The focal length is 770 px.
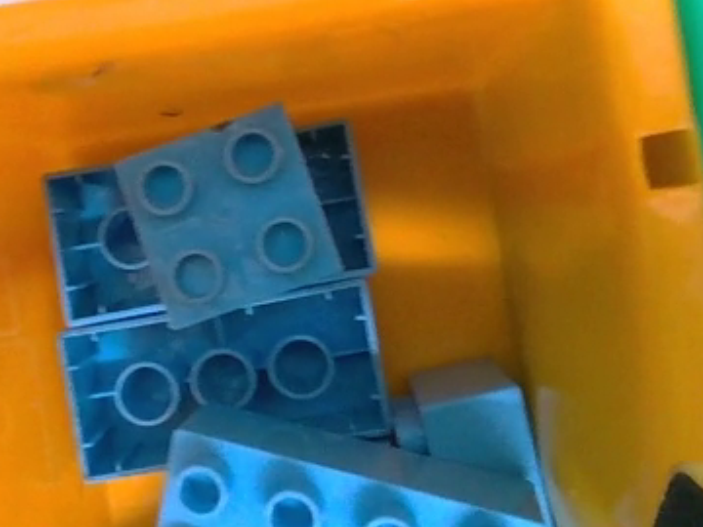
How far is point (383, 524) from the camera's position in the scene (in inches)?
5.02

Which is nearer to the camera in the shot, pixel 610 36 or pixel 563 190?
pixel 610 36

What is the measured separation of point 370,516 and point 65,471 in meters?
0.066

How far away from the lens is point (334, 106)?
166mm

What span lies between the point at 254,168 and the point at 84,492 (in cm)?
8.5

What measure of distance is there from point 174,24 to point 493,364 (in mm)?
104

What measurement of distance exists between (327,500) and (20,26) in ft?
0.289

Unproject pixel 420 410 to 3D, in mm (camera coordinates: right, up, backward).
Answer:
(13, -28, -150)

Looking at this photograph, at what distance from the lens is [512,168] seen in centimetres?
15.7

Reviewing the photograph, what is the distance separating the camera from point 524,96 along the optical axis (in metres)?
0.142

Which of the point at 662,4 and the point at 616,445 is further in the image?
the point at 616,445

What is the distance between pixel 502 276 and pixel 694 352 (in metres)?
0.072

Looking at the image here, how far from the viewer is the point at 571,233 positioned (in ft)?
0.423

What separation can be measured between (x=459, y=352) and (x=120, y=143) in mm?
88

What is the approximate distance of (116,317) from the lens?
0.139 meters

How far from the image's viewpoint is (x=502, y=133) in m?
0.159

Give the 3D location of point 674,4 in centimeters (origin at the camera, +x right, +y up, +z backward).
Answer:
(4.4, 3.6, -10.8)

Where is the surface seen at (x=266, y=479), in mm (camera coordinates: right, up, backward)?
(-15, -36, -131)

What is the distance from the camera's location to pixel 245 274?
0.130 metres

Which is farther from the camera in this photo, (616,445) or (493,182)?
(493,182)

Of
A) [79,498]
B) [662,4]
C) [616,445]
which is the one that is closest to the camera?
[662,4]

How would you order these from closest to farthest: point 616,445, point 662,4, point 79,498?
1. point 662,4
2. point 616,445
3. point 79,498

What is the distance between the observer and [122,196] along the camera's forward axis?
142 millimetres
